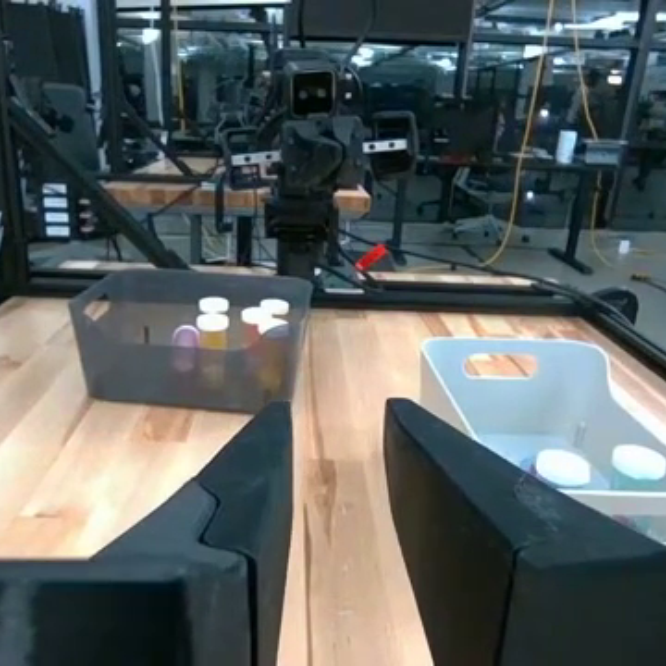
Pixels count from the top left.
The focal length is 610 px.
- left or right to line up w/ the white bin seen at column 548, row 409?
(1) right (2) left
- (1) right
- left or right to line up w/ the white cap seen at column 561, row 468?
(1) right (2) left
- (1) right
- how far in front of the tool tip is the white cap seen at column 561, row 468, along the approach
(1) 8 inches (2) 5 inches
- (1) 8 inches
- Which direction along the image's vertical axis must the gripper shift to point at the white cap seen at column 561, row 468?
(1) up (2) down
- (2) down
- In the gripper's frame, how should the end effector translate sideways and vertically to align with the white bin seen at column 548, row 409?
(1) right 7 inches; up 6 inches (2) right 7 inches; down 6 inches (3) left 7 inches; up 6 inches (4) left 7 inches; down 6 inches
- (2) right 7 inches; down 6 inches
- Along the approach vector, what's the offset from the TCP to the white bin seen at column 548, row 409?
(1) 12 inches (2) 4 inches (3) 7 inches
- (1) 12 inches
